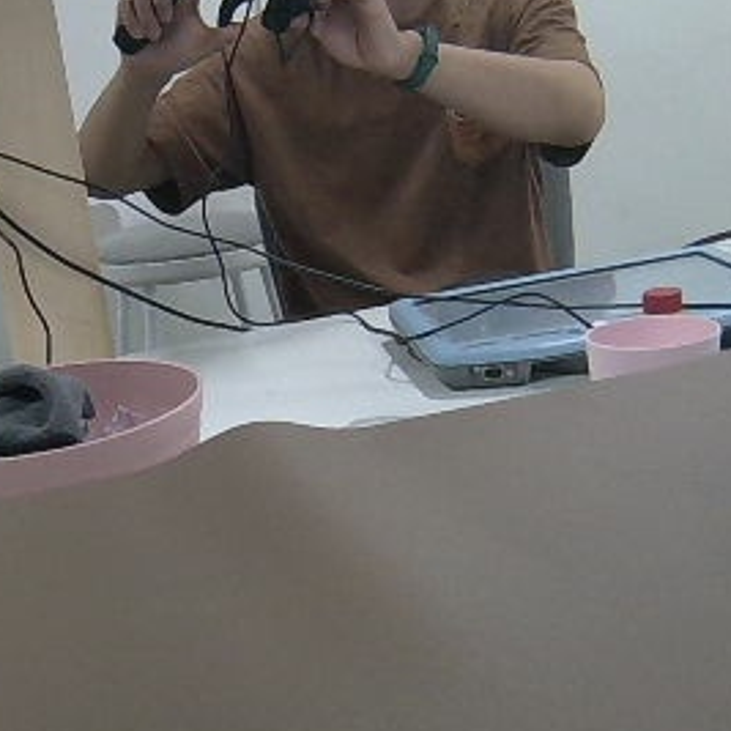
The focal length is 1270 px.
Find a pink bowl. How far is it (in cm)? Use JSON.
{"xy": [151, 384], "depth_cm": 79.9}
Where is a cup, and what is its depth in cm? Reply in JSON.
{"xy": [636, 343], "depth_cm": 77.1}
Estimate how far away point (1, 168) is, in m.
1.11
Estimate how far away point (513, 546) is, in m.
0.44
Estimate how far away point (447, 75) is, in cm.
133.0
